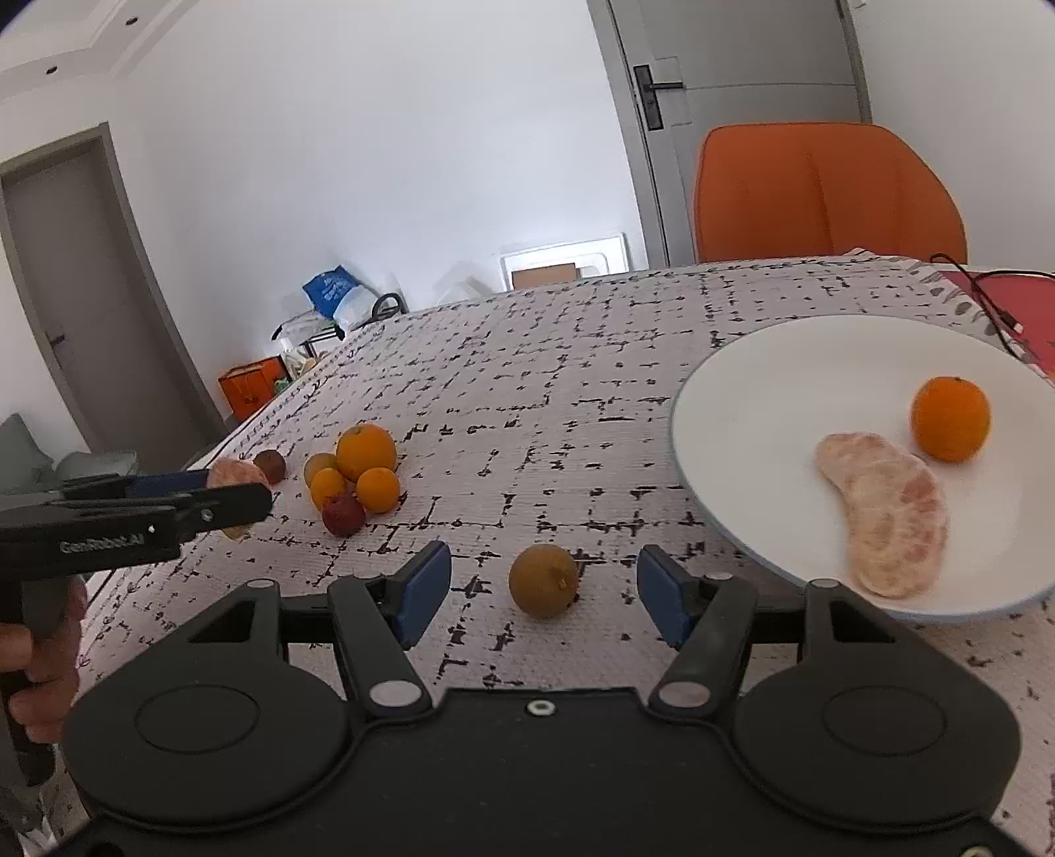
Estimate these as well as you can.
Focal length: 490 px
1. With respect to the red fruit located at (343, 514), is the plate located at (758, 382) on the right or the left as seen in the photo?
Right.
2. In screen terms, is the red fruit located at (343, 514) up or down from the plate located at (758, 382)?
Down.
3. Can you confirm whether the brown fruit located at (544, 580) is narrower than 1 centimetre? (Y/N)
N.
